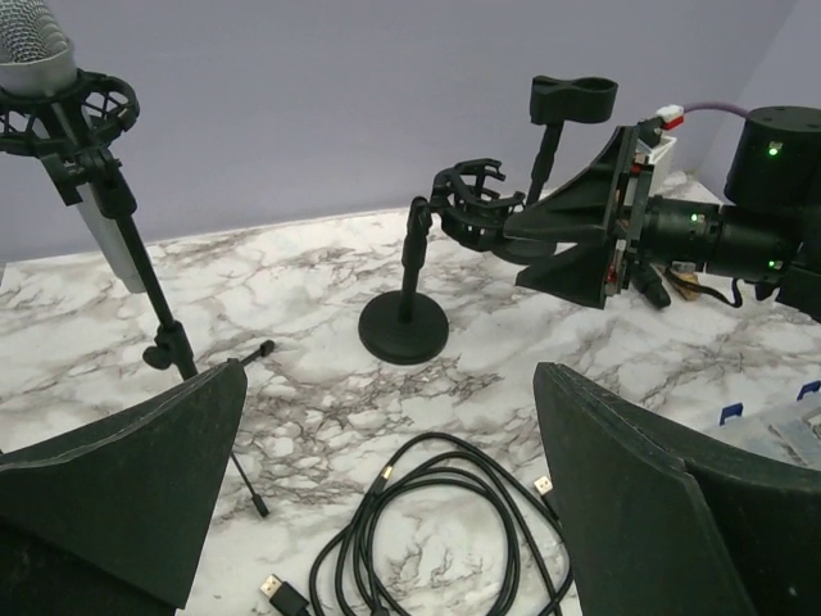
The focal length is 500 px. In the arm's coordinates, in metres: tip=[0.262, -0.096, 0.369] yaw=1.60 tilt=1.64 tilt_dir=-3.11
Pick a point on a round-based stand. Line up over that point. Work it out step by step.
Round-based stand: pixel (403, 343)
Where the gripper would land: below the image
Offset right in the image ≈ 0.026 m
Offset up in the image ≈ 0.291 m
Image right, in the arm's axes = (cos(yaw), sin(yaw)) = (cos(1.60), sin(1.60)) = (-0.029, 1.000)
Image up, in the arm's axes = (-sin(yaw), cos(yaw)) = (-1.000, -0.029)
Move = offset right × image right + offset up × image up = 0.026 × (-0.029, 1.000) + 0.291 × (-1.000, -0.029) = (-0.292, 0.018) m
New position = tip + move = (0.262, -0.096) + (-0.292, 0.018) = (-0.030, -0.078) m
Length of the move = √((-0.292)² + 0.018²) = 0.293 m
Lined up to begin with (within 0.02 m)? 0.293 ≥ 0.02, so no
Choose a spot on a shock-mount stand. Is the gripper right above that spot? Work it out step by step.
Shock-mount stand: pixel (84, 118)
Where the gripper would land: below the image
Offset right in the image ≈ -0.203 m
Offset up in the image ≈ 0.224 m
Image right, in the arm's axes = (cos(yaw), sin(yaw)) = (cos(1.60), sin(1.60)) = (-0.029, 1.000)
Image up, in the arm's axes = (-sin(yaw), cos(yaw)) = (-1.000, -0.029)
Move = offset right × image right + offset up × image up = -0.203 × (-0.029, 1.000) + 0.224 × (-1.000, -0.029) = (-0.218, -0.209) m
New position = tip + move = (0.262, -0.096) + (-0.218, -0.209) = (0.044, -0.305) m
Length of the move = √((-0.218)² + (-0.209)²) = 0.302 m
Lined up (within 0.02 m)? 0.302 ≥ 0.02, so no
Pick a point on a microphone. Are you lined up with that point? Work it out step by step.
Microphone: pixel (39, 69)
Where the gripper would land: below the image
Offset right in the image ≈ -0.211 m
Offset up in the image ≈ 0.213 m
Image right, in the arm's axes = (cos(yaw), sin(yaw)) = (cos(1.60), sin(1.60)) = (-0.029, 1.000)
Image up, in the arm's axes = (-sin(yaw), cos(yaw)) = (-1.000, -0.029)
Move = offset right × image right + offset up × image up = -0.211 × (-0.029, 1.000) + 0.213 × (-1.000, -0.029) = (-0.207, -0.217) m
New position = tip + move = (0.262, -0.096) + (-0.207, -0.217) = (0.055, -0.313) m
Length of the move = √((-0.207)² + (-0.217)²) = 0.300 m
Lined up (within 0.02 m)? 0.300 ≥ 0.02, so no
